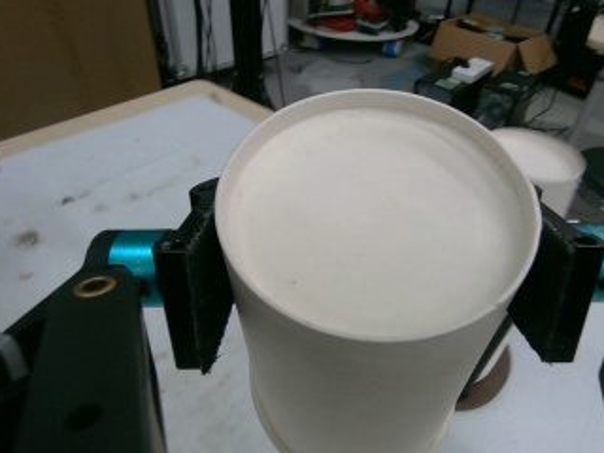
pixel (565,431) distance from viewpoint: 29 cm
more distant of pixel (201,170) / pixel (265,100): pixel (265,100)
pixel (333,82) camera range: 247 cm
